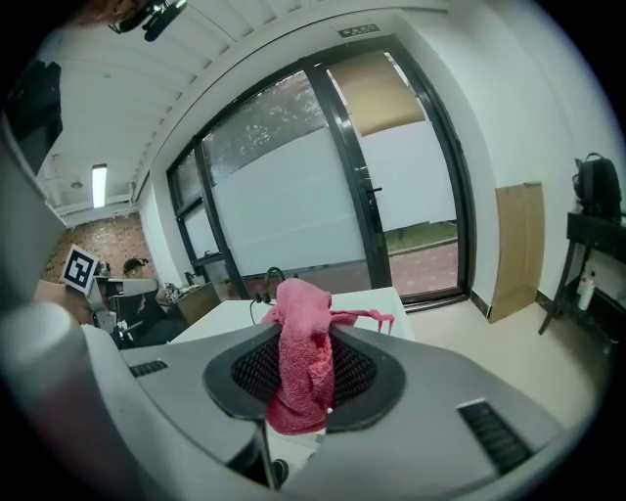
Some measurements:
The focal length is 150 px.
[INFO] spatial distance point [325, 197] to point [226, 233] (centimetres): 120.1
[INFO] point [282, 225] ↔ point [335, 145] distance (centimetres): 82.0
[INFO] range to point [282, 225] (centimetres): 134.4
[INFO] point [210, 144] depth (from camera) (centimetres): 131.8
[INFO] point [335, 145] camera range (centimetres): 101.1
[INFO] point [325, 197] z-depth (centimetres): 116.0
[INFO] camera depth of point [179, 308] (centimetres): 103.3
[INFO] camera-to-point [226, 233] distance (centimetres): 158.0
